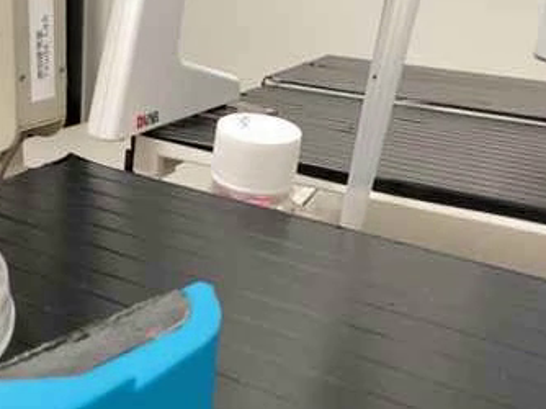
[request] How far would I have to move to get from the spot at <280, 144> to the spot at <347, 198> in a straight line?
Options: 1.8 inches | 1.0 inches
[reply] 1.8 inches
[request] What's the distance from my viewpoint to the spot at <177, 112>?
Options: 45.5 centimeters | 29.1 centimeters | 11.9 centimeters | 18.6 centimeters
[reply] 45.5 centimeters
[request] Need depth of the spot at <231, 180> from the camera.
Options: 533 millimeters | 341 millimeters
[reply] 341 millimeters
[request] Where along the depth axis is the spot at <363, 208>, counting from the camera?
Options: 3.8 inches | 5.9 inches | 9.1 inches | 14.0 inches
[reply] 14.0 inches
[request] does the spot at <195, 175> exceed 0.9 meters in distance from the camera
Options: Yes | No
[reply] No
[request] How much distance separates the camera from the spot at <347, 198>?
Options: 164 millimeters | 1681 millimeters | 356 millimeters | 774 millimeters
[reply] 356 millimeters
